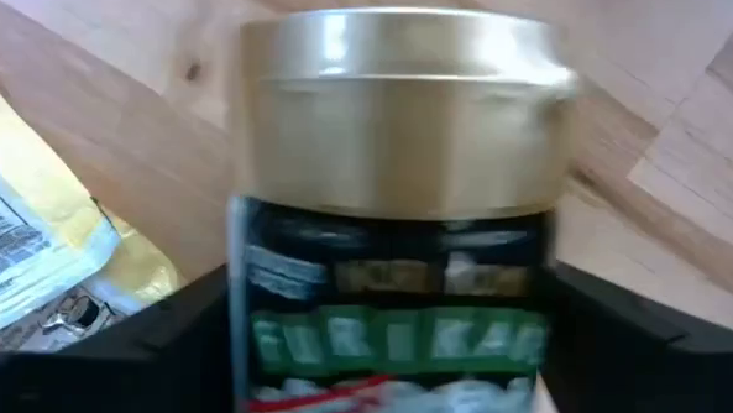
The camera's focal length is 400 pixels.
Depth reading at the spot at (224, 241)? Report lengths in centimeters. 11.2
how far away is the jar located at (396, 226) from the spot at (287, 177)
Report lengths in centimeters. 1.9
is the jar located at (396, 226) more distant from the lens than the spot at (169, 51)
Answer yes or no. No
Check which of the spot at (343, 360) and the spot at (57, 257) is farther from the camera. spot at (57, 257)
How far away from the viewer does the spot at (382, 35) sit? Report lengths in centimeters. 5.5
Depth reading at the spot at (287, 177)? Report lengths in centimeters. 6.3
